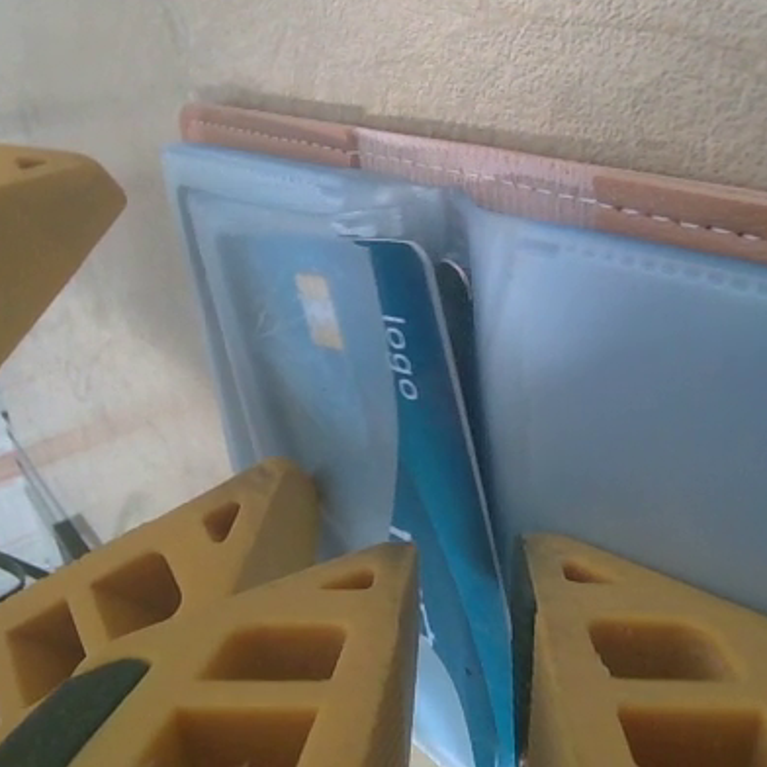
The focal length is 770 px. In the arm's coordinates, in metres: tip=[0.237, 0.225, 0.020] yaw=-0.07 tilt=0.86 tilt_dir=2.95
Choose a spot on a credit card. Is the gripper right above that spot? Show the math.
Credit card: pixel (433, 476)
Going straight down, the gripper lands at: (508, 551)
Gap right in the image ≈ -0.009 m
Gap up in the image ≈ 0.008 m
Image right, in the arm's axes = (cos(yaw), sin(yaw)) = (cos(-0.07), sin(-0.07)) = (0.998, -0.070)
Image up, in the arm's axes = (-sin(yaw), cos(yaw)) = (0.070, 0.998)
Move = gap right * image right + gap up * image up = -0.009 * (0.998, -0.070) + 0.008 * (0.070, 0.998) = (-0.008, 0.009) m
New position = tip + move = (0.237, 0.225) + (-0.008, 0.009) = (0.229, 0.234) m
Distance to move = sqrt((-0.008)^2 + 0.009^2) = 0.012 m
Lined up (within 0.02 m)? 0.012 < 0.02, so yes
